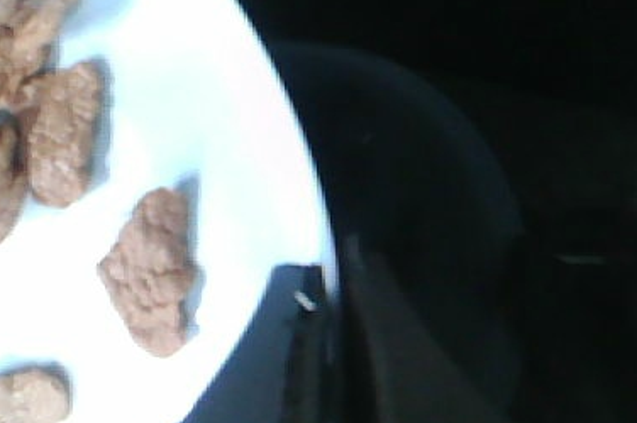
(1) What length does the meat at pixel (146, 273) have? Tell me briefly.
Solution: Roughly 0.025 m at its longest.
